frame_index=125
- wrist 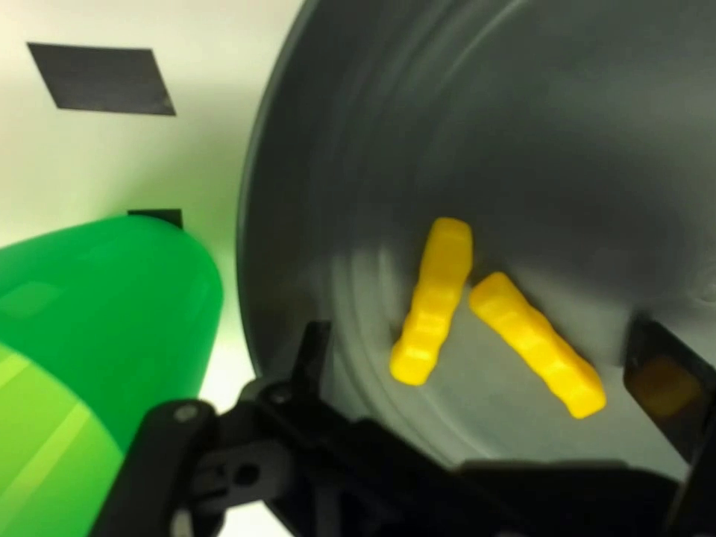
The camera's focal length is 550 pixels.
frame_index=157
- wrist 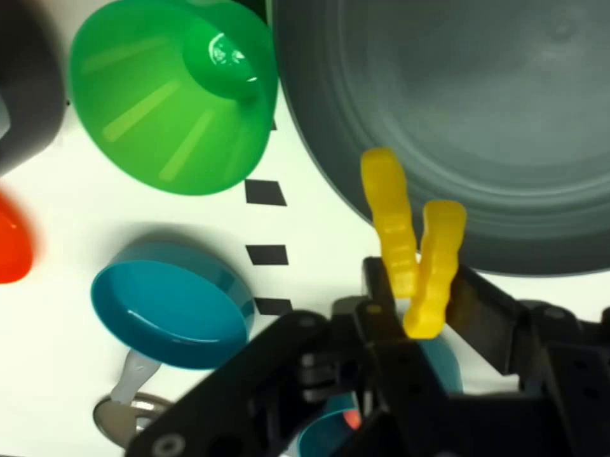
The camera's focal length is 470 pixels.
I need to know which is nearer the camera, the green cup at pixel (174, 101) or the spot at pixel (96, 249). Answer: The green cup at pixel (174, 101)
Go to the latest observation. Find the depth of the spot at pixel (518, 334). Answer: 0.113m
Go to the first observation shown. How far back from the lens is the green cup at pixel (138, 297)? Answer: 0.137m
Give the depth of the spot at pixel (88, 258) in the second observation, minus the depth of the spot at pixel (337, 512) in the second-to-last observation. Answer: 0.253m
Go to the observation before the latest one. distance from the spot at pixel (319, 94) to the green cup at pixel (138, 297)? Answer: 0.067m
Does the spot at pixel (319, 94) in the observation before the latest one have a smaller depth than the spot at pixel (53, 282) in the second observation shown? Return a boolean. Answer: True
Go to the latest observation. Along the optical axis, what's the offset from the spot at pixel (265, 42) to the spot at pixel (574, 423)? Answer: -0.116m
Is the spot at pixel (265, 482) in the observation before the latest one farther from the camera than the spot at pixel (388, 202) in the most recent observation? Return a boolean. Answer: False
